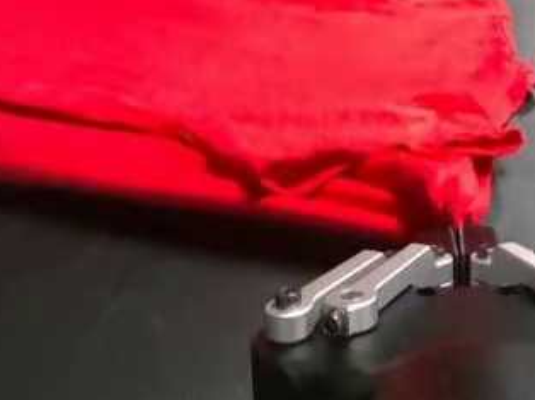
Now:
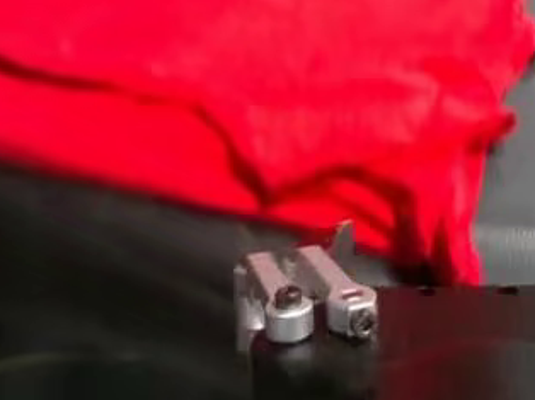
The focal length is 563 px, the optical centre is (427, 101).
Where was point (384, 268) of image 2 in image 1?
out of view
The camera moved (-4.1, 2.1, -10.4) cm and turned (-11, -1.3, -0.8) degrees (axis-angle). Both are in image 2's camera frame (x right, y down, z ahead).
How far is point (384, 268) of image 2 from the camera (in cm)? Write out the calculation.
In image 1: out of view, so can't triangulate
Depth ≈ 27.7 cm
